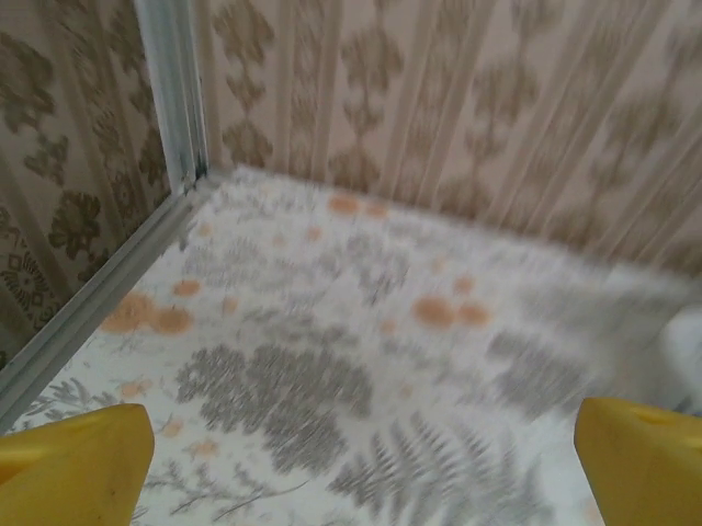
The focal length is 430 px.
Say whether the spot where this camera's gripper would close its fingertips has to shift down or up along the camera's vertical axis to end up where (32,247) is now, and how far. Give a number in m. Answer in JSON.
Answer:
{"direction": "up", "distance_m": 0.049}

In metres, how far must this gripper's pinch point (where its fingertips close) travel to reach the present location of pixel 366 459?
0.24

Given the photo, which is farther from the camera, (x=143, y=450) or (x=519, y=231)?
(x=519, y=231)

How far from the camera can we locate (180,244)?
43.6cm

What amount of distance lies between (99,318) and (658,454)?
42.3 cm

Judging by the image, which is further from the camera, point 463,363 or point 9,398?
point 463,363

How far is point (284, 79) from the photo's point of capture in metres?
0.48

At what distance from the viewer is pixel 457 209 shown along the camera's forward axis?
21.38 inches

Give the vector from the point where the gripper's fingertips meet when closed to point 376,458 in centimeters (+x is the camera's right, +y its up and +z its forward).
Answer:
(1.4, -10.9, 22.0)

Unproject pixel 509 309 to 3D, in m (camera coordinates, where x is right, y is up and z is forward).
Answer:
(0.160, -0.047, 0.441)

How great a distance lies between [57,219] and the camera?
39.1cm

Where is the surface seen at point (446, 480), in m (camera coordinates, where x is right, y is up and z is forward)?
(0.067, -0.158, 0.310)

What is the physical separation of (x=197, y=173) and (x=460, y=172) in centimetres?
33.8

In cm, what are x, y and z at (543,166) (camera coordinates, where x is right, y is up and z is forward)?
(21.4, 11.1, 48.1)

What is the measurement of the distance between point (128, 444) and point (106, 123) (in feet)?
1.40

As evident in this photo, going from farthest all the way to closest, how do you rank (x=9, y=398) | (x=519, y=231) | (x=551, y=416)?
1. (x=519, y=231)
2. (x=551, y=416)
3. (x=9, y=398)

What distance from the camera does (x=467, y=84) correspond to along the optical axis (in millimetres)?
443

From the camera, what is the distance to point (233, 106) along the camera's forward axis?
0.52 m

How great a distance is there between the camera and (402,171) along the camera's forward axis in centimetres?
52.6

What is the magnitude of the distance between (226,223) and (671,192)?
49.2cm

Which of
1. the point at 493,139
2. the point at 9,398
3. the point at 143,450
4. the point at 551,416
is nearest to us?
the point at 143,450

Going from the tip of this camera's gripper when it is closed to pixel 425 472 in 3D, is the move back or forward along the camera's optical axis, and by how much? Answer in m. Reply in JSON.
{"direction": "forward", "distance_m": 0.218}

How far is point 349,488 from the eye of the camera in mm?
296

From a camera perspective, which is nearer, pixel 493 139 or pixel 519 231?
pixel 493 139

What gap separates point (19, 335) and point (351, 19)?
0.43 m

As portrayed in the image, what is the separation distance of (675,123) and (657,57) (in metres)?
0.07

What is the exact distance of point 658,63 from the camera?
1.285 feet
